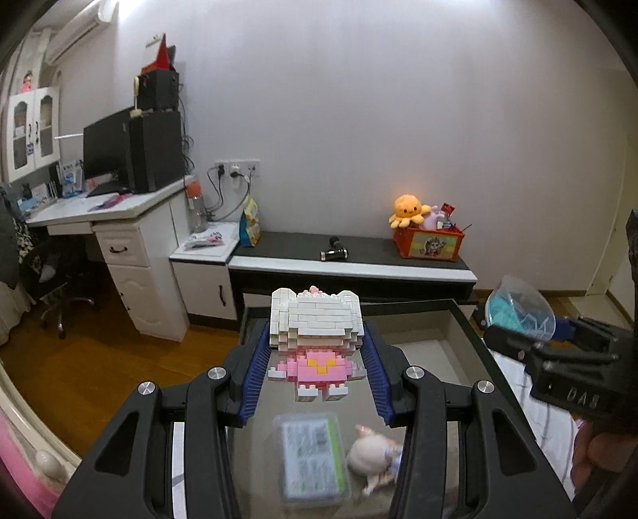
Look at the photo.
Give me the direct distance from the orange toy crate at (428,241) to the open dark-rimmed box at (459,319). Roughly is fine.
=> Going straight from the orange toy crate at (428,241) to the open dark-rimmed box at (459,319) covers 90 centimetres.
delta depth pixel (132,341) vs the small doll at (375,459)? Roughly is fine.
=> Compared with the small doll at (375,459), pixel (132,341) is farther from the lens by 89 centimetres.
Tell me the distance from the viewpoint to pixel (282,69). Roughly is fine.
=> The depth of pixel (282,69) is 90 centimetres.
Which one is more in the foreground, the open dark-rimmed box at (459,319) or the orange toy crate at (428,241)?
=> Looking at the open dark-rimmed box at (459,319) and the orange toy crate at (428,241), the camera sits closer to the open dark-rimmed box.
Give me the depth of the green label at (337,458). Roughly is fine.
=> As far as I can tell, the green label at (337,458) is 15 centimetres from the camera.
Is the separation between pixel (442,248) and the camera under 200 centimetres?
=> yep
